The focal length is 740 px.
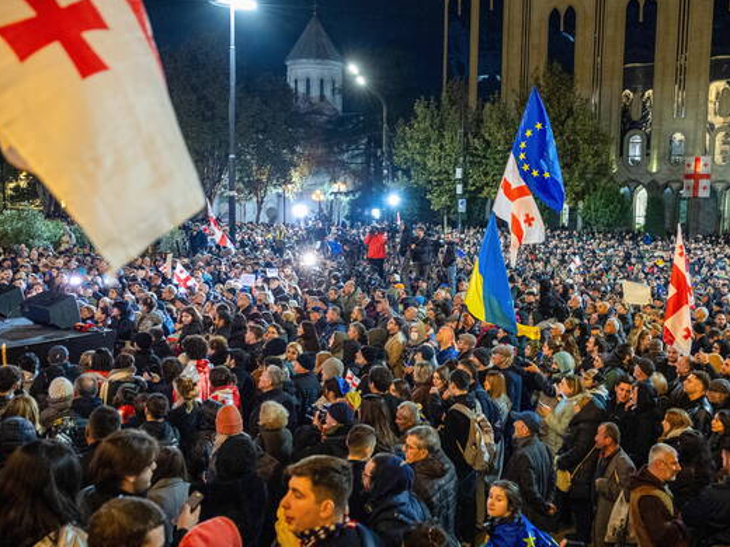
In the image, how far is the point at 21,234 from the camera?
21.9 m

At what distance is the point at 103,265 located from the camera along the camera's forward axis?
733 inches

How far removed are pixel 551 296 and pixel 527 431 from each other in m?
8.54

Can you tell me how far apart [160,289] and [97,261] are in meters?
4.78

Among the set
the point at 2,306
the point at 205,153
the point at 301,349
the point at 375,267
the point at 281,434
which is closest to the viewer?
the point at 281,434

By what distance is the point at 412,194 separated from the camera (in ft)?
167

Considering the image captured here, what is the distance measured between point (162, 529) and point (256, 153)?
45.1 m

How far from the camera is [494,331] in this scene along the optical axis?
35.0 ft

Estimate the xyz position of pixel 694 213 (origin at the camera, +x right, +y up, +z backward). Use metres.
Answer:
(20.17, 3.65, -44.14)

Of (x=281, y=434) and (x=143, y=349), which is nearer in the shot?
(x=281, y=434)

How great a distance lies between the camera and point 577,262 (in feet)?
61.2

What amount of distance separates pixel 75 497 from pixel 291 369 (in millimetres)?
4822

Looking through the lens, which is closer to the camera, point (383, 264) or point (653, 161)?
point (383, 264)

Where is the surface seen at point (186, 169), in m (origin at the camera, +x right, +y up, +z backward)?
(-0.58, 0.34, -2.47)

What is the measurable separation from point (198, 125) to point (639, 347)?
3276 centimetres

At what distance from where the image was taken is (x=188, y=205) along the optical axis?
246 centimetres

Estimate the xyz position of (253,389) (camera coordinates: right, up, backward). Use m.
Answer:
(-1.17, -1.22, -7.88)

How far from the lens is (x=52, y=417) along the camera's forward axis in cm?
611

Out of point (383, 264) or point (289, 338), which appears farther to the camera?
point (383, 264)

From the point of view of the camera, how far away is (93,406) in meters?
5.99

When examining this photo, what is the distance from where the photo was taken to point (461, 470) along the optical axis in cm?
618

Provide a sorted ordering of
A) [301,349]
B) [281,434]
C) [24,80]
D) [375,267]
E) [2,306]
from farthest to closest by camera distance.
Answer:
[375,267] → [2,306] → [301,349] → [281,434] → [24,80]

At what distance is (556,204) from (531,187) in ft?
1.59
